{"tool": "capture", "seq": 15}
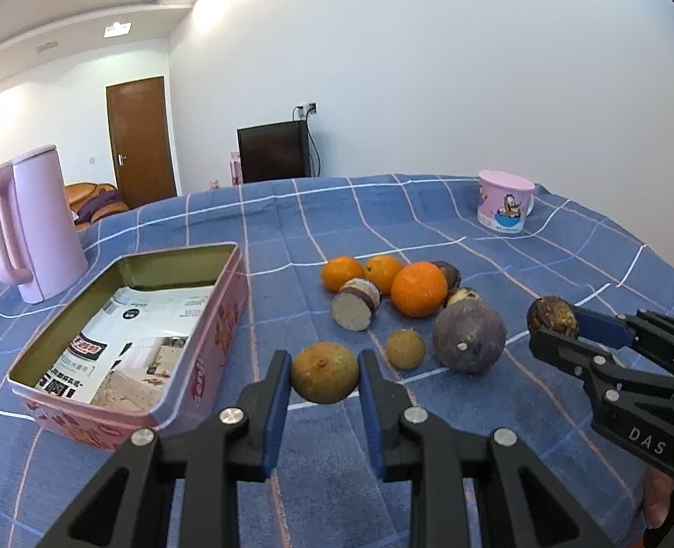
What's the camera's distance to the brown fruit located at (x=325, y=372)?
10.3 centimeters

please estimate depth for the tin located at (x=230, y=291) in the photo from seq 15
22.5 centimeters

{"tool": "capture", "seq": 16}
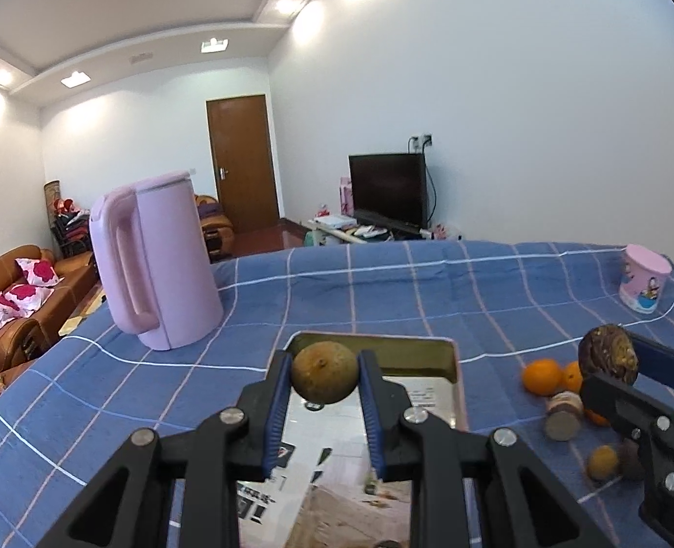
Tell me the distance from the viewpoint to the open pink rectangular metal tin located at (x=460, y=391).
19.4 centimeters

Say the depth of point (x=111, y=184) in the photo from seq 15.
305.4 centimeters

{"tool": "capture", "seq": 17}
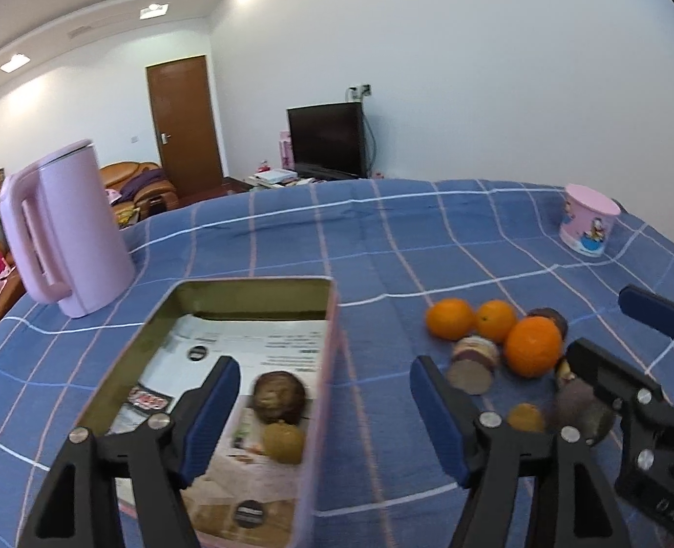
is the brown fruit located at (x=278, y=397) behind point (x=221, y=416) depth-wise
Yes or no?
Yes

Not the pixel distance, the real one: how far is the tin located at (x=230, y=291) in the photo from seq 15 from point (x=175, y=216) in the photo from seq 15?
27.4 centimeters

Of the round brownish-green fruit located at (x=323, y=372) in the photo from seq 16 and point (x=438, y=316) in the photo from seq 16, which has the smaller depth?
The round brownish-green fruit located at (x=323, y=372) in the photo from seq 16

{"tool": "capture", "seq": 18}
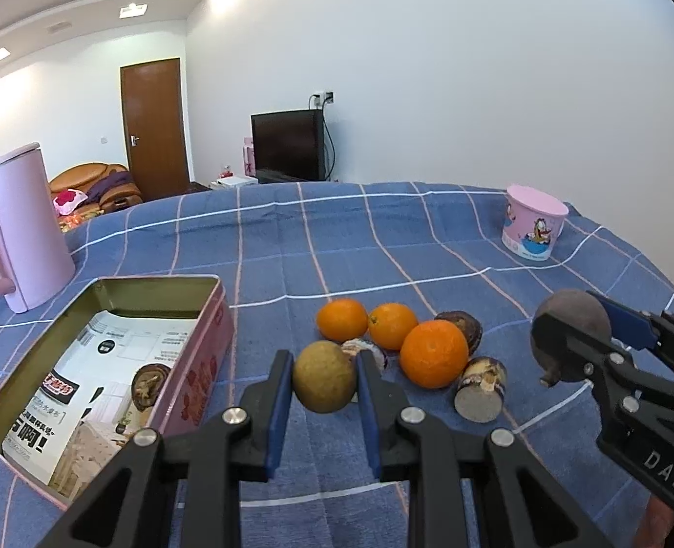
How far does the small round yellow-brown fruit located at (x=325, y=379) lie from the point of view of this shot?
10.2 centimeters

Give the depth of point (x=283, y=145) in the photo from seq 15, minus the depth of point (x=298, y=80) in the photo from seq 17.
-26.3 centimeters

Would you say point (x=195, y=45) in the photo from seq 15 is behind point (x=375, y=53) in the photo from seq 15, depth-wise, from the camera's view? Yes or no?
Yes

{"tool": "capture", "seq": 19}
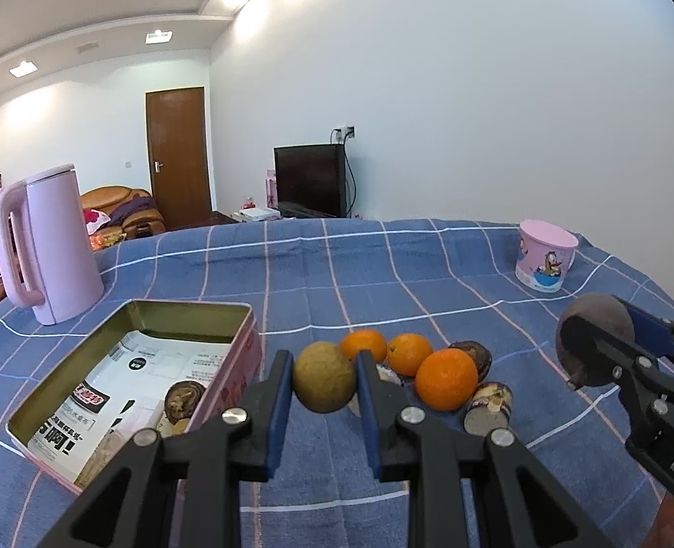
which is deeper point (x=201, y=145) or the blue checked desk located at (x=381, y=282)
Point (x=201, y=145)

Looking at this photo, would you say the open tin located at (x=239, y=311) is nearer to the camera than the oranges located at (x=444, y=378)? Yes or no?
No

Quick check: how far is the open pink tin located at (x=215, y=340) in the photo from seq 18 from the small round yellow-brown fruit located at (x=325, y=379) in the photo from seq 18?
12.7 centimeters

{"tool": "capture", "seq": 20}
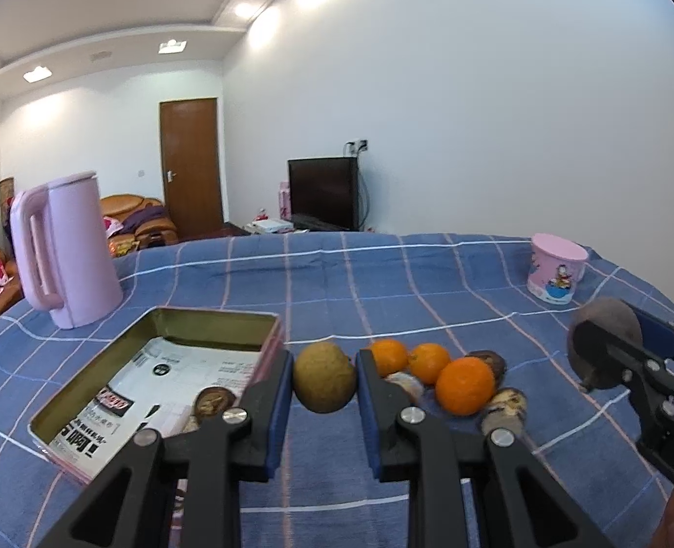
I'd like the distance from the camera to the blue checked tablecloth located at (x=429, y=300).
39.2 centimeters

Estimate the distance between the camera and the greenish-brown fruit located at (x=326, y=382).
10.2 centimeters

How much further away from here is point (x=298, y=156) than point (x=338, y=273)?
190.3 centimeters

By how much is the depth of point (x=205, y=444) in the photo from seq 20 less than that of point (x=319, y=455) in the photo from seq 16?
13.1 centimeters

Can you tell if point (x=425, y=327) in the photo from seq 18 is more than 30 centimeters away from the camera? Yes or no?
No

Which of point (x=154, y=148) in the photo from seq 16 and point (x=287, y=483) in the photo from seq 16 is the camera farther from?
Point (x=154, y=148) in the photo from seq 16

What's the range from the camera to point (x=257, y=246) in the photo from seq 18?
36.8 centimeters

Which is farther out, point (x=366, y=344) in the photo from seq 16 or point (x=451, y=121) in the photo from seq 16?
Point (x=451, y=121) in the photo from seq 16

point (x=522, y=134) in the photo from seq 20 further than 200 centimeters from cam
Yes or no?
No

